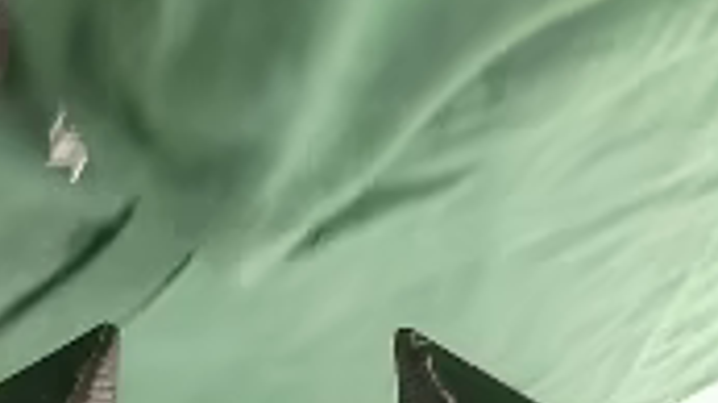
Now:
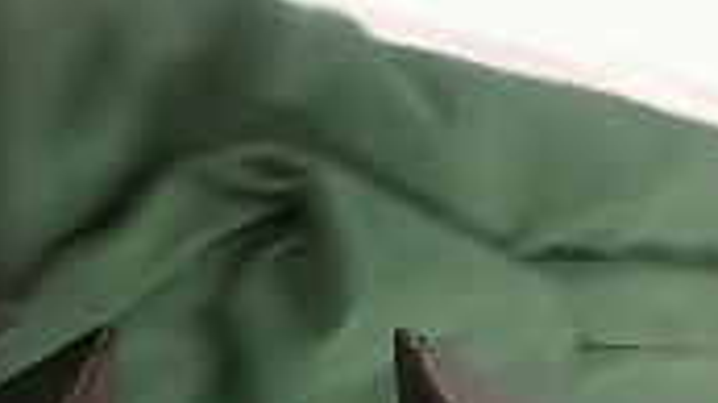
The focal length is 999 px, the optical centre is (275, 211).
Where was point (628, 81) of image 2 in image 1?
out of view
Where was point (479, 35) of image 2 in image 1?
out of view
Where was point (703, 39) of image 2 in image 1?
out of view
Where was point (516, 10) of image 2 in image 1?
out of view
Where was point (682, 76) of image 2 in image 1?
out of view
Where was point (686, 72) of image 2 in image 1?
out of view
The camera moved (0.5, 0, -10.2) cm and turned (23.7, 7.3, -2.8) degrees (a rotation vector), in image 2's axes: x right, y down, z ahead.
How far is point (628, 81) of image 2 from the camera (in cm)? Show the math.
Match in image 1: out of view, so can't triangulate
Depth ≈ 37.0 cm
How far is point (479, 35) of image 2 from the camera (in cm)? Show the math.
Match in image 1: out of view, so can't triangulate
Depth ≈ 31.4 cm
